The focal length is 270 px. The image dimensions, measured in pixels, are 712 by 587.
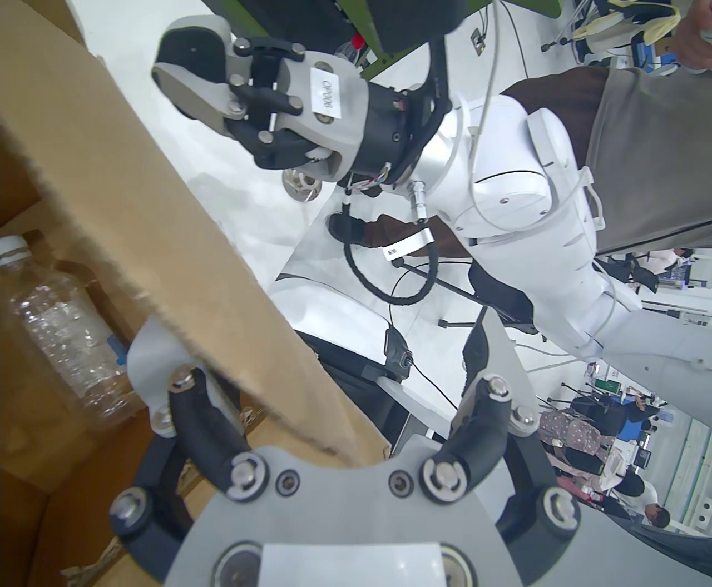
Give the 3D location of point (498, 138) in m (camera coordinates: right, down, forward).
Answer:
(0.113, -0.116, 0.189)

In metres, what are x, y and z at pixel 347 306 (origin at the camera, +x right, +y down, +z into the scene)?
(0.006, 0.034, 0.815)

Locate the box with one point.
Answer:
[110,165]

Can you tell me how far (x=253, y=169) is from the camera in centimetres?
32.0

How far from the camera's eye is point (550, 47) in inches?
78.84

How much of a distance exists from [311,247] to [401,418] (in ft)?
2.265

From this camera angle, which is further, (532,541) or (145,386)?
(145,386)

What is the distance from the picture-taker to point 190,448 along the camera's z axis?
6.7 cm

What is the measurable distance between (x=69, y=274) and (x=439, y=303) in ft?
5.155

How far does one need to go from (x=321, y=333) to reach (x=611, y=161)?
2.238 feet

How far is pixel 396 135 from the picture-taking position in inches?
6.78

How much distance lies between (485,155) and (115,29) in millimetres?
359

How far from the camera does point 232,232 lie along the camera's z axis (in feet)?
1.050

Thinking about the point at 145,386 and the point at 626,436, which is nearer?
the point at 145,386

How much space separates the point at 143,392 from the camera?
82 millimetres

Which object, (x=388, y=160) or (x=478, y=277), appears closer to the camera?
(x=388, y=160)

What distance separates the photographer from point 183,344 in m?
0.083

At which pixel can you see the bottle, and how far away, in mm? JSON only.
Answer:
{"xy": [60, 333], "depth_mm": 224}

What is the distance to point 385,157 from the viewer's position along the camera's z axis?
18.0 cm
